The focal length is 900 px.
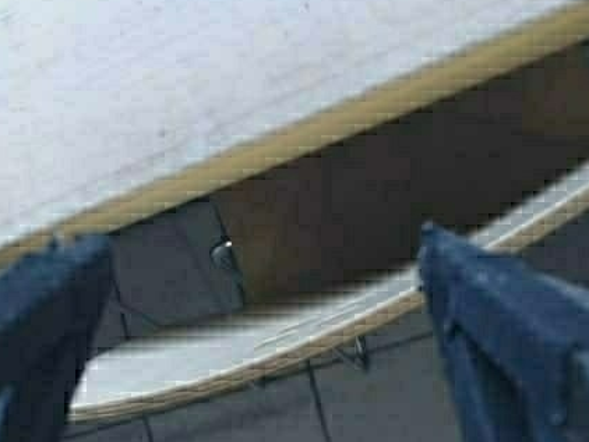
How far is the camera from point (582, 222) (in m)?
1.150

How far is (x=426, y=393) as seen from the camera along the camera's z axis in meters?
1.221

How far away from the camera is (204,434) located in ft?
4.389

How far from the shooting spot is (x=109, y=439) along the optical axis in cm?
139.4

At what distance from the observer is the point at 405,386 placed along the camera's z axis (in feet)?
4.041

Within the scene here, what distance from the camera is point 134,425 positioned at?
4.504ft

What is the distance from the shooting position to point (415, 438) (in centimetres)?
122.2

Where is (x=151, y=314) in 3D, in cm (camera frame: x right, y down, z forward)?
(-21.6, 14.2, 137.8)

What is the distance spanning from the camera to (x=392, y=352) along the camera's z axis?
48.81 inches

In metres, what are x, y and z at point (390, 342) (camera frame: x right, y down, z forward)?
(0.130, 0.166, 1.242)

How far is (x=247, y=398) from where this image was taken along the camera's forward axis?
1.311 metres
